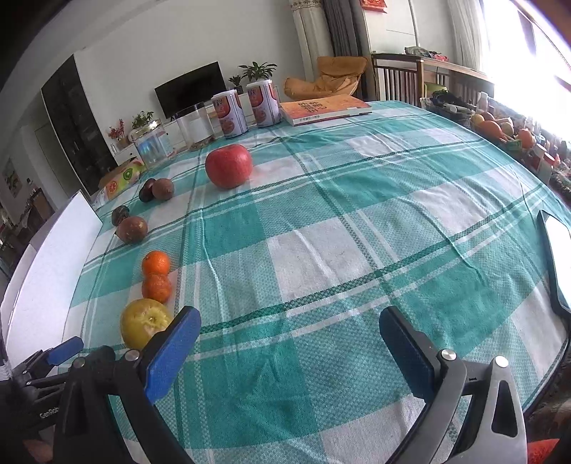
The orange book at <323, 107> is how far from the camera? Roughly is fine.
Roughly 0.46 metres.
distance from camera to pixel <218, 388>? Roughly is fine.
Roughly 0.13 metres.
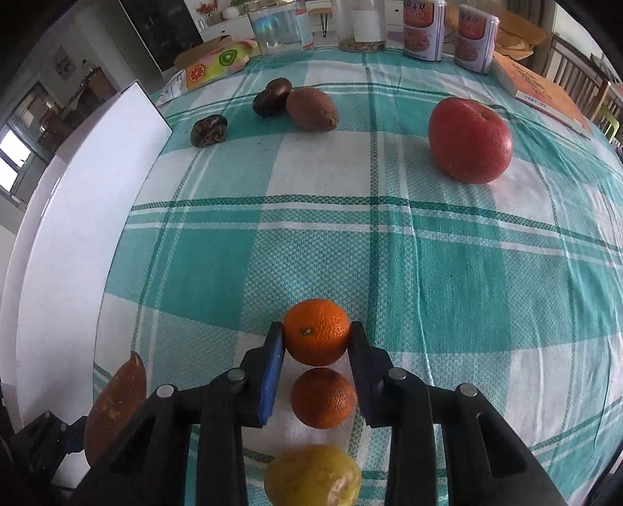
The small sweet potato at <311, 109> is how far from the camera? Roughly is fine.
Roughly 0.17 metres.
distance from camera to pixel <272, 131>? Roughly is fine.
Roughly 0.20 metres.
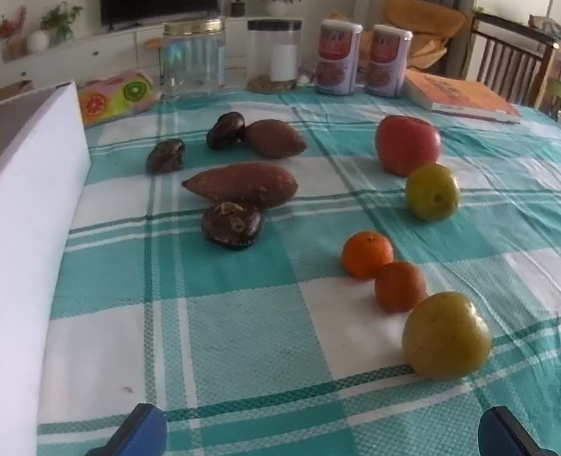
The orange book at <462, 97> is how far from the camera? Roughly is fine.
Roughly 0.59 metres.
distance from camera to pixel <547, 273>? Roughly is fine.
Roughly 0.27 metres.
